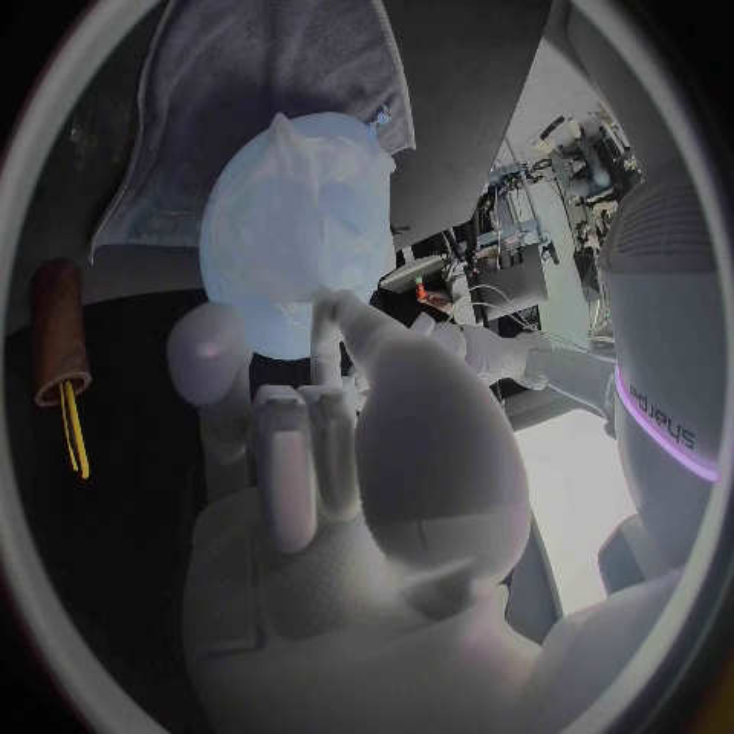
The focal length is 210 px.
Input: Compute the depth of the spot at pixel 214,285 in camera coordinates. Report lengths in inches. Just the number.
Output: 6.0
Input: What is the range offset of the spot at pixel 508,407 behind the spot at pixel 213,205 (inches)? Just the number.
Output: 88.0
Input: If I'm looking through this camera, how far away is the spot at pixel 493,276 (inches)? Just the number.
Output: 47.2
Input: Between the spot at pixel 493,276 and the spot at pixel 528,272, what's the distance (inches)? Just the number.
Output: 10.4
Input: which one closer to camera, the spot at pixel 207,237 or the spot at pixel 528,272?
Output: spot at pixel 207,237
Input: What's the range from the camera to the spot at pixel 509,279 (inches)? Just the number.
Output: 45.2
